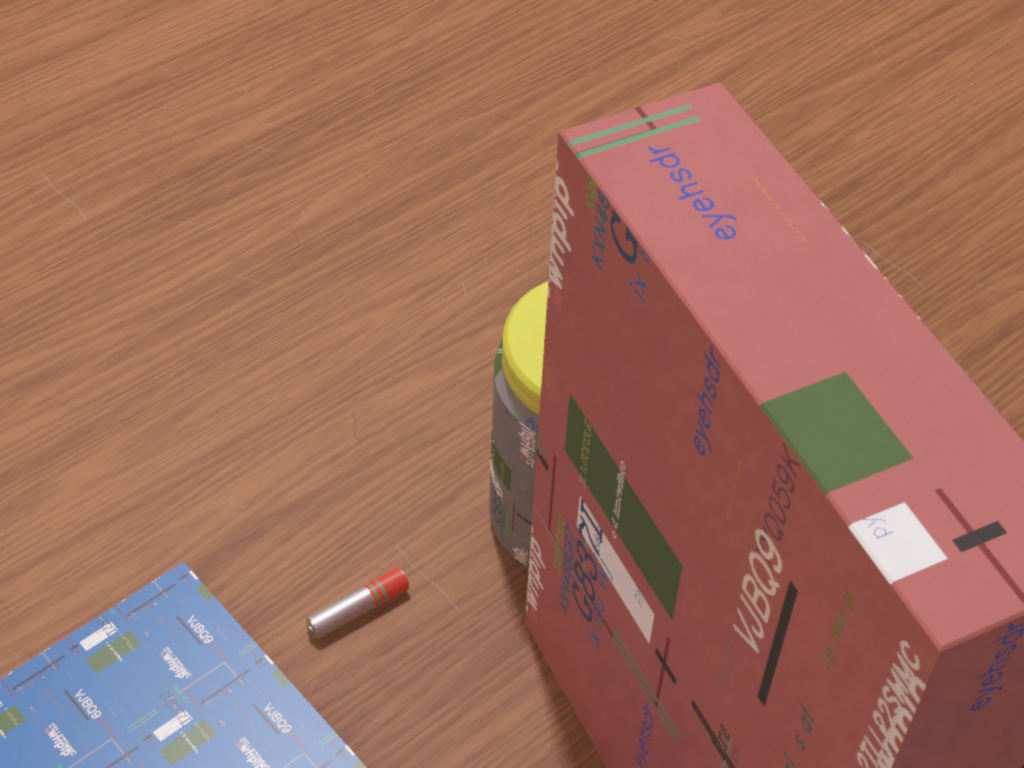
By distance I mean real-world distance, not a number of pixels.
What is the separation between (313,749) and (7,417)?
0.23m

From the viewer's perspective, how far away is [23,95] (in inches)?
35.83

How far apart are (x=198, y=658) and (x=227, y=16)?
418 millimetres

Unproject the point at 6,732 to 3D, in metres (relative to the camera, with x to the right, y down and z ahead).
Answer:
(-0.194, 0.134, 0.660)

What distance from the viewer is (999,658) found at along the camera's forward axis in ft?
1.36

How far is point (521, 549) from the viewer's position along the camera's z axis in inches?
28.12

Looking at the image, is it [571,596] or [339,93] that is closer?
[571,596]

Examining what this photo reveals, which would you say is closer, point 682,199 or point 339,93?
point 682,199

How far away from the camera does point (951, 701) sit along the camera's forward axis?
42.0cm

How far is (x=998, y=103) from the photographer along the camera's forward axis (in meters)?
0.93

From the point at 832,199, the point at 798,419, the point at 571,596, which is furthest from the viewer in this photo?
the point at 832,199

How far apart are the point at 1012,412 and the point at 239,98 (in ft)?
1.41

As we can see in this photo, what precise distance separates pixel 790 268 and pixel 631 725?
0.723 feet

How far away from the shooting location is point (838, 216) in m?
0.87

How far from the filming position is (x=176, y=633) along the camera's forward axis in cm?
69.1

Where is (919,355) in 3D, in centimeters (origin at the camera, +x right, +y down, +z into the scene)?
(10.7, -0.7, 45.0)

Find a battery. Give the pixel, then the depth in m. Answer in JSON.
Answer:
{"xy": [357, 603], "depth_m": 0.702}

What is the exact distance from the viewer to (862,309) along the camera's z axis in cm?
46.0
